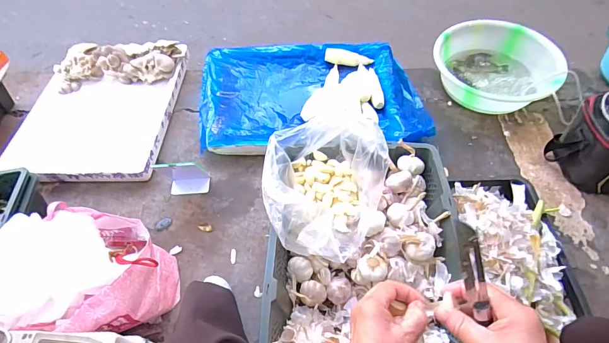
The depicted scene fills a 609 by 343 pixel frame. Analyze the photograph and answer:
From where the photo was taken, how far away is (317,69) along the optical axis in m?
1.279

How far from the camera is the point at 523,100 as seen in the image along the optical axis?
1.155 m

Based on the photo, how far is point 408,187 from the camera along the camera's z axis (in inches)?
28.73

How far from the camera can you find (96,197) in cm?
103.2

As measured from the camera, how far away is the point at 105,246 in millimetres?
719

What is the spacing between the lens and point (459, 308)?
0.354m

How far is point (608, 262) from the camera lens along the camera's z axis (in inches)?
34.18

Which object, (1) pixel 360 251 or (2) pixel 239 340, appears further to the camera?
(1) pixel 360 251

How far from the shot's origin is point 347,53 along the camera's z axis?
4.169 ft

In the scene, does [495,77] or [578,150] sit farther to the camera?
[495,77]

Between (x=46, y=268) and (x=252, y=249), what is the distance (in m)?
0.434

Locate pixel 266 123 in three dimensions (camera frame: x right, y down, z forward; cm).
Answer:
(-12.1, -15.4, 113.9)

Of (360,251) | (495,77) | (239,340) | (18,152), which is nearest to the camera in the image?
(239,340)

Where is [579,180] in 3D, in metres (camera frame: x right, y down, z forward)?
(0.761, 0.024, 0.977)

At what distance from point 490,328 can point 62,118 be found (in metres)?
1.373

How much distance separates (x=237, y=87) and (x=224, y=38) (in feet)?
4.926

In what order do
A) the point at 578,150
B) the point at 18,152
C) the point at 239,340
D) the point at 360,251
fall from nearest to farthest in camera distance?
the point at 239,340, the point at 360,251, the point at 578,150, the point at 18,152

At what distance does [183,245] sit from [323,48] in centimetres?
83.2

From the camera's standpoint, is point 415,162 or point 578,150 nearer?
point 415,162

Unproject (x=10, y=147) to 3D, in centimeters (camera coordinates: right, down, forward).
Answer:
(-89.7, -7.4, 107.5)

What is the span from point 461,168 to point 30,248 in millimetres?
1078

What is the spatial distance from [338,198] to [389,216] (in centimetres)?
10.6

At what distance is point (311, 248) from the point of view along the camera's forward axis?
0.591 meters
